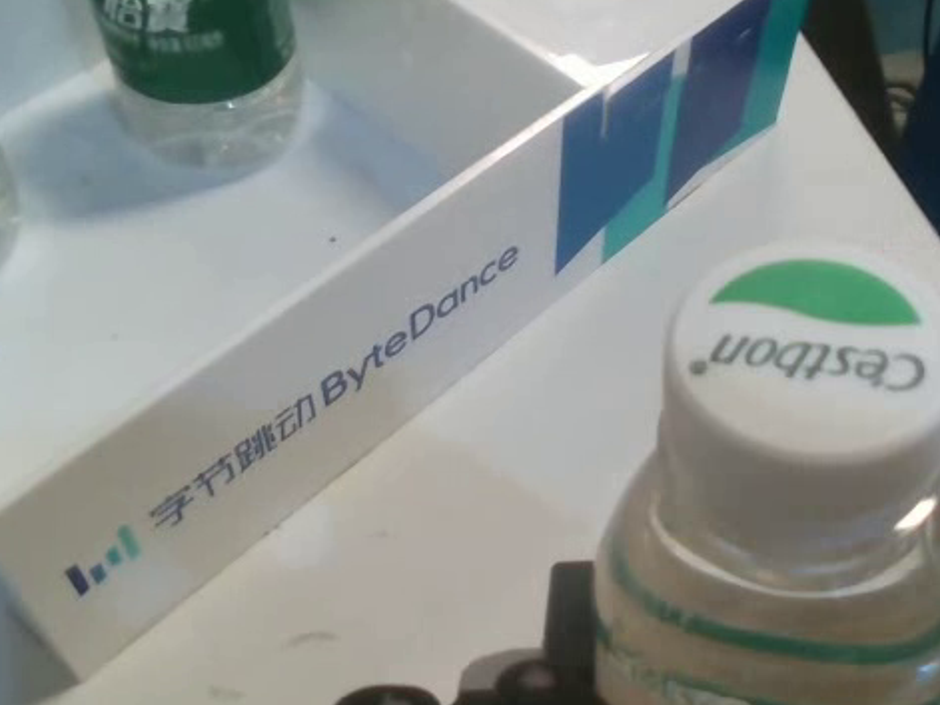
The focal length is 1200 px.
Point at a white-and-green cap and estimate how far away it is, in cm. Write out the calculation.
Location: (815, 360)
Endpoints: (797, 553), (825, 243)
Size in pixels = √((825 - 797)² + (553 - 243)²) = 311 px
True size ≈ 3.9 cm
Distance = focal length · true size / size in pixels = 1200 · 3.9 / 311 = 15.0 cm
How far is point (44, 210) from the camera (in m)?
0.404
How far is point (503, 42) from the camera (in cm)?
35.3
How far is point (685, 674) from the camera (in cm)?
15.7
